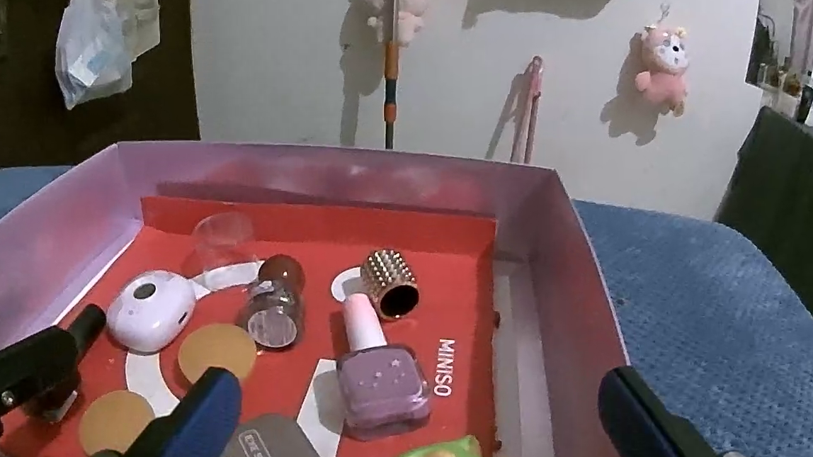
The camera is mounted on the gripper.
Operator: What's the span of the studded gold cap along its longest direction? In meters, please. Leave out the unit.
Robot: 0.04
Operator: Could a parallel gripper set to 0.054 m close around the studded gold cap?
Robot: Yes
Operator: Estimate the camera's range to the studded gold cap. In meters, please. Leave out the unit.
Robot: 0.22
